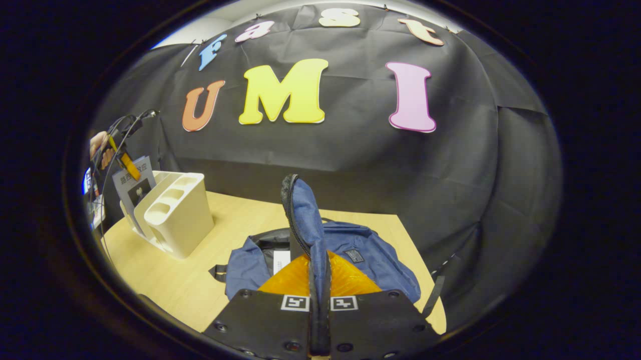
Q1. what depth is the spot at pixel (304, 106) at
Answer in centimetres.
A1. roughly 47.9 cm

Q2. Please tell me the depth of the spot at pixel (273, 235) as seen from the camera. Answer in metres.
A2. roughly 0.422 m

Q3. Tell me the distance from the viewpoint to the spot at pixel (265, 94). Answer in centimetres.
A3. roughly 48.0 cm

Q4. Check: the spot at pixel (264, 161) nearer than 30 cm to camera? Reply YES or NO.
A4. NO

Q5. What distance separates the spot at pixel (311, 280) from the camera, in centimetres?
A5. roughly 9.4 cm

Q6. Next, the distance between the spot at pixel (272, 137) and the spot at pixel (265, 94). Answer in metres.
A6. roughly 0.200 m

